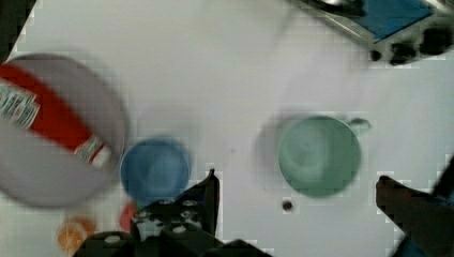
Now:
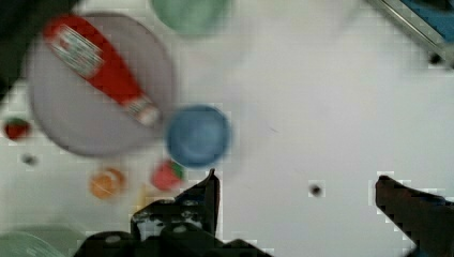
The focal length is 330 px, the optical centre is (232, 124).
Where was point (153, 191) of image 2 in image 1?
hidden
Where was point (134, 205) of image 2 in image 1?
hidden
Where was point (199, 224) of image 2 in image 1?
on the gripper
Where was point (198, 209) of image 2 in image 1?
on the gripper
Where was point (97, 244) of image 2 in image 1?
on the gripper
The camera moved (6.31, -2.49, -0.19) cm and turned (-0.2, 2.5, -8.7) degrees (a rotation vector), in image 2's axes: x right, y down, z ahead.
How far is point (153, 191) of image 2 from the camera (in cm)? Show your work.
Same point in image 1: hidden, so can't triangulate
Estimated depth ≈ 52.1 cm
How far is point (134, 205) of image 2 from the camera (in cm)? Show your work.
Same point in image 1: hidden, so can't triangulate
Estimated depth ≈ 51.8 cm
